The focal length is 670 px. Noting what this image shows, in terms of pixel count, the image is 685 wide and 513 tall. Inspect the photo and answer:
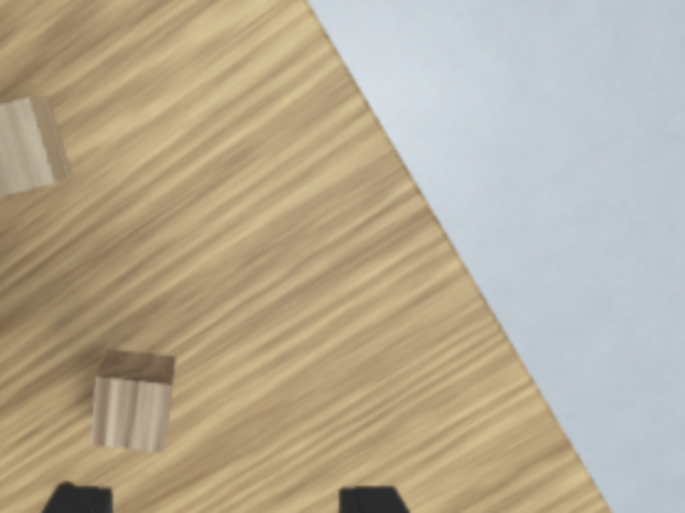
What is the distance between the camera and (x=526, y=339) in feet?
3.52

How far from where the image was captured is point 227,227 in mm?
261

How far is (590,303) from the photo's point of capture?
1076mm

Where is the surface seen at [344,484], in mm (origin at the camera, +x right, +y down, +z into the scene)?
(-1, 102, 297)

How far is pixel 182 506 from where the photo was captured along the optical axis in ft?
0.94

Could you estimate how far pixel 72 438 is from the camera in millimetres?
268

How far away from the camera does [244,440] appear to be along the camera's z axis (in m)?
0.28

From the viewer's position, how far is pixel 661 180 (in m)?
1.05

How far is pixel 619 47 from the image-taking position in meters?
0.99

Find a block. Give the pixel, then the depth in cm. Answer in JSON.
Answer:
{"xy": [133, 401], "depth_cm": 24.0}
